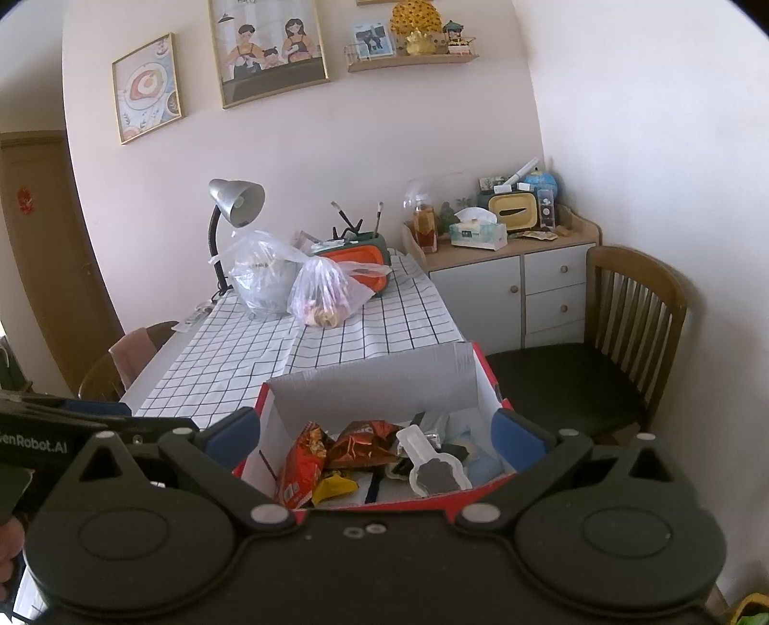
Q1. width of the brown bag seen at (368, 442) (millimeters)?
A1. The brown bag seen at (368, 442): about 68 millimeters.

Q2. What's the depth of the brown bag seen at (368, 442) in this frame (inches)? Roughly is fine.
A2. Around 15 inches.

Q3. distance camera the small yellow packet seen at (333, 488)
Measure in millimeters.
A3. Estimated at 353 millimeters.

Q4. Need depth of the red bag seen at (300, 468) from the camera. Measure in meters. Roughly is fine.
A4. 0.34 meters.

